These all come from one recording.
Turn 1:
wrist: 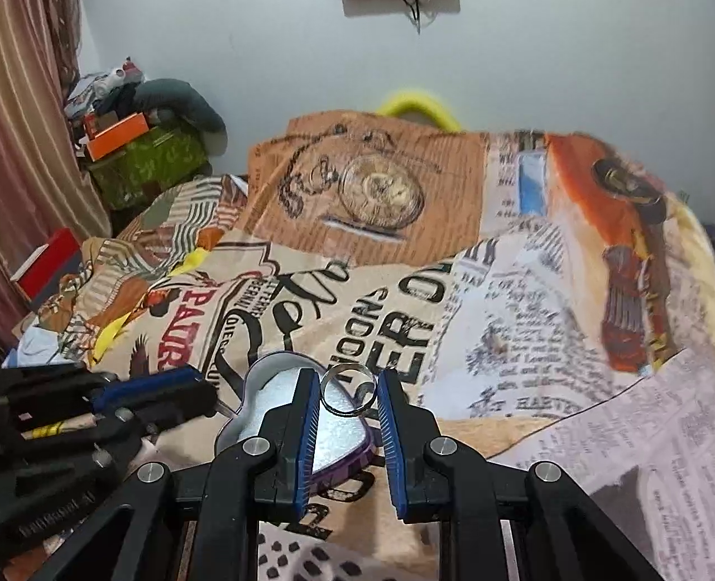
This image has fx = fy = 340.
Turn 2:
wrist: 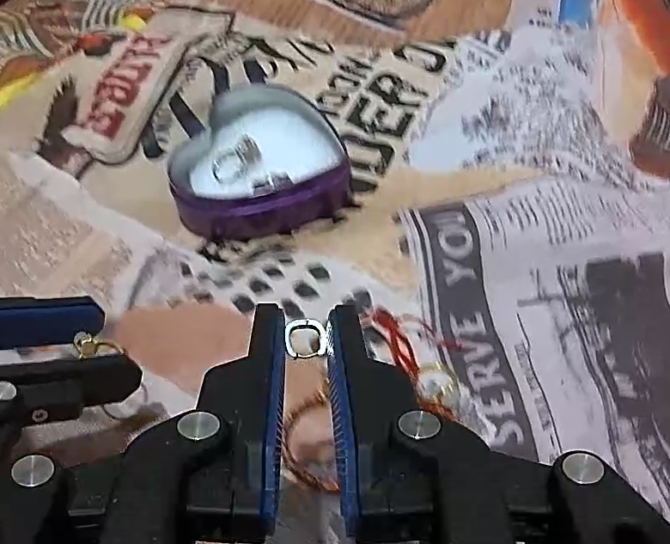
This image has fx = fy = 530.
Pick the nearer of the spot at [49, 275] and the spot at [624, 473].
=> Should be the spot at [624, 473].
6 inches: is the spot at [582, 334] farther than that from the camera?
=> yes
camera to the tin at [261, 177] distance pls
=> Close to 11.1 inches.
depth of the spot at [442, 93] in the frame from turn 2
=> Depth: 14.2 inches.
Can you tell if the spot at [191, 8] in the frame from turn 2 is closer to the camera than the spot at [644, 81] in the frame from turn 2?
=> no
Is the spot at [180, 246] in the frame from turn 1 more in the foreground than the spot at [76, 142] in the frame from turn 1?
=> yes
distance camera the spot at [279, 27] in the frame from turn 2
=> About 20.5 inches.
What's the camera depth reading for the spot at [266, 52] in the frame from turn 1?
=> It's roughly 44.6 inches from the lens.
